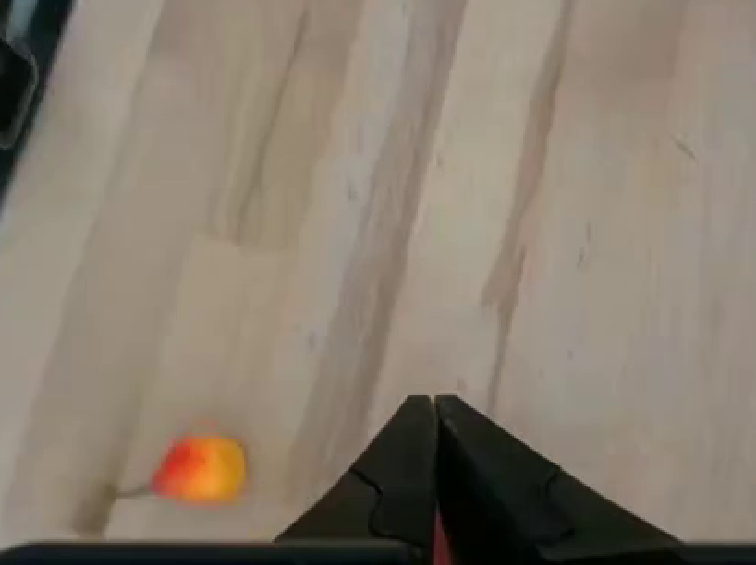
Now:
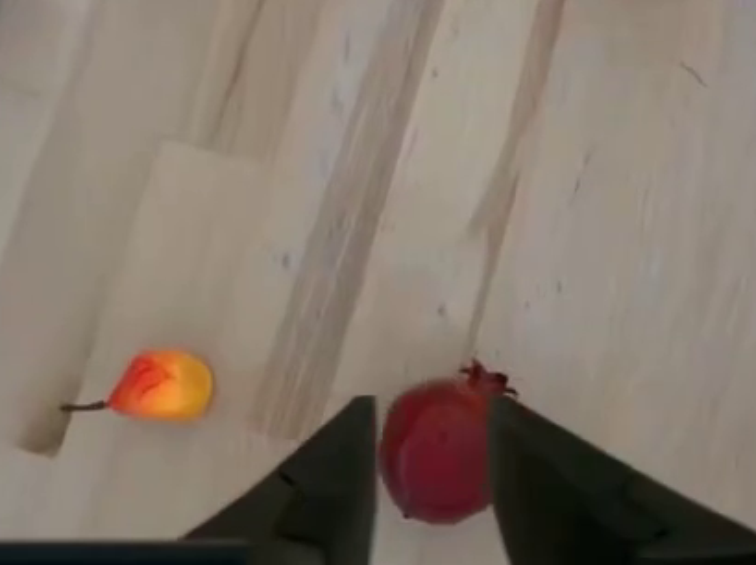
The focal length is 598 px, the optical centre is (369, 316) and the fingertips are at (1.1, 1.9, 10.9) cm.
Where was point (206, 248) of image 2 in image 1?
[236, 334]
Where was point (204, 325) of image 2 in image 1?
[237, 408]
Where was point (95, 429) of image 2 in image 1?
[138, 513]
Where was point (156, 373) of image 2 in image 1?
[193, 458]
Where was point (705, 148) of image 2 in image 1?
[701, 218]
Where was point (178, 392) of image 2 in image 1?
[214, 475]
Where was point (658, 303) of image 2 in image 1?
[668, 364]
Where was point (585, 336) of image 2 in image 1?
[598, 400]
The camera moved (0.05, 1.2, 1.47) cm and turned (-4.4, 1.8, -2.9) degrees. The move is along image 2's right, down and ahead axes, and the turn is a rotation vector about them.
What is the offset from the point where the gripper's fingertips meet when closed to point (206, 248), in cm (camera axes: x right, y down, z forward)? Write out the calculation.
Same point in image 1: (236, 334)
Lens distortion: small
Corrected for the turn = (236, 334) rotated by (4.4, -1.8, 2.9) degrees = (216, 281)
Disparity in y = 281 − 248 = 33 px
Pixels from centre = 281 − 316 = -35 px
Depth = (focal length × move down − pixels from centre × move ahead) / disparity = (598 × 1.2 − (-35) × 1.47) / 33 = (717.6 − (-51.45)) / 33 = 769.05 / 33 = 23.3 cm
Right of the camera = (x − centre x) × depth / focal length = (206 − 369) × 23.3 / 598 = -6.4 cm
Down from the camera = (y − centre y) × depth / focal length = (248 − 316) × 23.3 / 598 = -2.6 cm
Offset = (right, down, depth) − fingertips = (-6.4, -2.6, 23.3) − (1.1, 1.9, 10.9) = (-7.5, -4.5, 12.4) cm
Between the fingers? no
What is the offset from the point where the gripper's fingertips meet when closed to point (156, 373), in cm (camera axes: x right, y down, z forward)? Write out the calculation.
Same point in image 1: (193, 458)
Lens distortion: small
Corrected for the turn = (193, 458) rotated by (4.4, -1.8, 2.9) degrees = (169, 402)
Disparity in y = 402 − 373 = 29 px
Pixels from centre = 402 − 316 = 86 px
Depth = (focal length × move down − pixels from centre × move ahead) / disparity = (598 × 1.2 − 86 × 1.47) / 29 = (717.6 − 126.42) / 29 = 591.18 / 29 = 20.4 cm
Right of the camera = (x − centre x) × depth / focal length = (156 − 369) × 20.4 / 598 = -7.3 cm
Down from the camera = (y − centre y) × depth / focal length = (373 − 316) × 20.4 / 598 = 1.9 cm
Offset = (right, down, depth) − fingertips = (-7.3, 1.9, 20.4) − (1.1, 1.9, 10.9) = (-8.4, 0.0, 9.5) cm
Between the fingers? no
